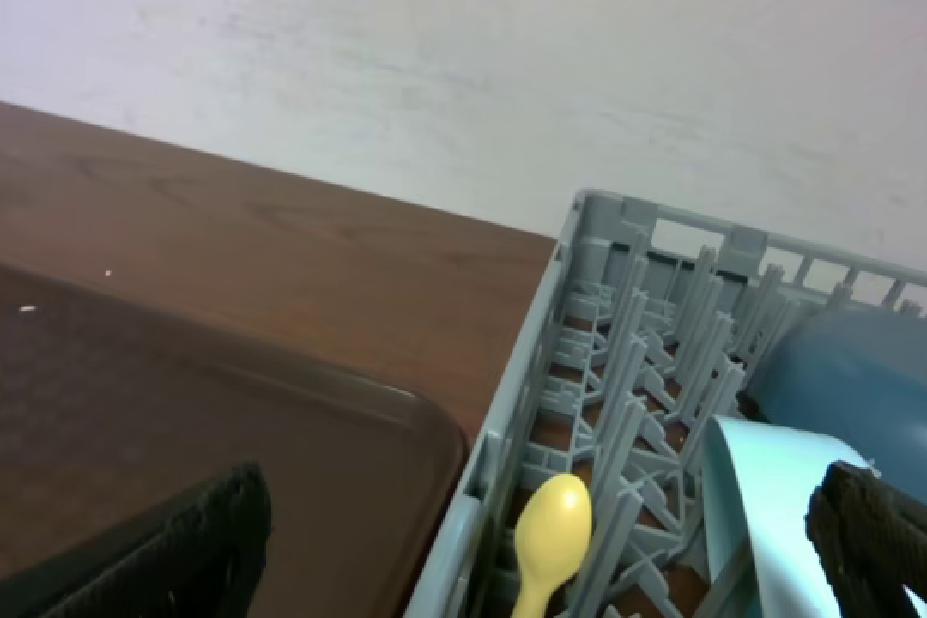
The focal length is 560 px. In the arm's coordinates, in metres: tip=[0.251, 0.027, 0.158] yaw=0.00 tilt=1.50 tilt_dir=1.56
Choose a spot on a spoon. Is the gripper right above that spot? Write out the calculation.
Spoon: at (553, 526)
Spot straight below the gripper: below the picture
Error right in the picture ≈ 0.028 m
Error up in the picture ≈ 0.100 m
Picture right, in the arm's axes = (cos(yaw), sin(yaw)) = (cos(0.00), sin(0.00)) = (1.000, 0.000)
Picture up, in the arm's axes = (-sin(yaw), cos(yaw)) = (0.000, 1.000)
Move = error right × picture right + error up × picture up = 0.028 × (1.000, 0.000) + 0.100 × (0.000, 1.000) = (0.028, 0.100) m
Target = tip + move = (0.251, 0.027) + (0.028, 0.100) = (0.279, 0.127) m
Length of the move = √(0.028² + 0.100²) = 0.104 m
Lined up (within 0.02 m)? 0.104 ≥ 0.02, so no
